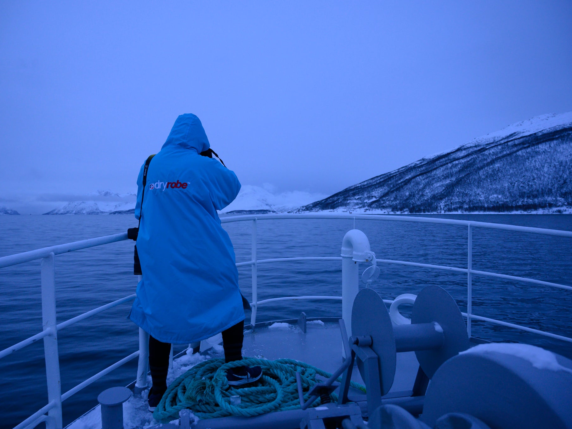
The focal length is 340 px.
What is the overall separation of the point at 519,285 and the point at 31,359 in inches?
565

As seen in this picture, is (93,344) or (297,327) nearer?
(297,327)

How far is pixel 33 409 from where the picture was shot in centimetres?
324

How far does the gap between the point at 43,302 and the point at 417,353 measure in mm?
1524

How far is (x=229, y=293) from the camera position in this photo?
1560 mm

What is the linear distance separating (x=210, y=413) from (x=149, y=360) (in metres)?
0.41

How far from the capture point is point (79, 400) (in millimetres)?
3335

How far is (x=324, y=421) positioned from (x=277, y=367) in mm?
584

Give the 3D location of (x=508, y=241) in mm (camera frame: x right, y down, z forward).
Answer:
(16081, 1955, 25119)

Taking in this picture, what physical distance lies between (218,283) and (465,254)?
63.8ft

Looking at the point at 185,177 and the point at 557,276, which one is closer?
the point at 185,177

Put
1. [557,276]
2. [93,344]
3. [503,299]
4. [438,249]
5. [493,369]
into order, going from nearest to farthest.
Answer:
[493,369]
[93,344]
[503,299]
[557,276]
[438,249]

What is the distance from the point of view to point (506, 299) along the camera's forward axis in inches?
409

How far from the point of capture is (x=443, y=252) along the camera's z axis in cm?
1907

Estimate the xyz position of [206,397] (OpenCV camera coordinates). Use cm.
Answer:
(-37, 86, 157)

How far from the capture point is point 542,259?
18.4m

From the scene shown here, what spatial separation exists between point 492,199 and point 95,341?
85.3 m

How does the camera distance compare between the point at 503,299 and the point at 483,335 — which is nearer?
the point at 483,335

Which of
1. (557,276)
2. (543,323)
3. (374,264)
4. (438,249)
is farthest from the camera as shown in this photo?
(438,249)

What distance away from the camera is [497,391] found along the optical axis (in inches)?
25.2

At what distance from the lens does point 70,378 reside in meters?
3.79

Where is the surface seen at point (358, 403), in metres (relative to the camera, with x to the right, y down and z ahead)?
(0.31, 0.82, 1.47)

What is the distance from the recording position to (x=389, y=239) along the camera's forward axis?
24.5 meters
